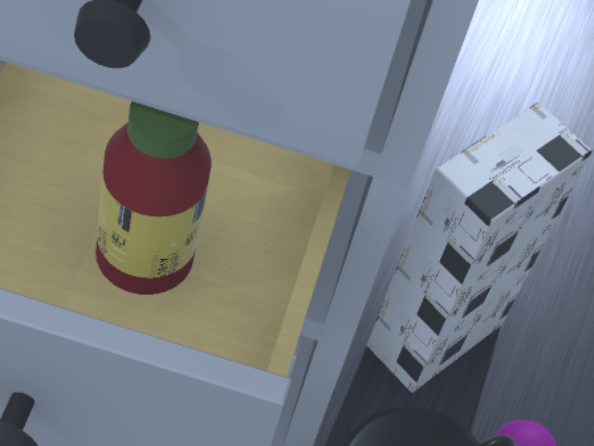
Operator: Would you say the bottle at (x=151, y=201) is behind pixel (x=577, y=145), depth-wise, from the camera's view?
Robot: no
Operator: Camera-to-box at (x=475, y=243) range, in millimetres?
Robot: roughly 736 millimetres
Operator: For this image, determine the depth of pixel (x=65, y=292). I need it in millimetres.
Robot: roughly 684 millimetres
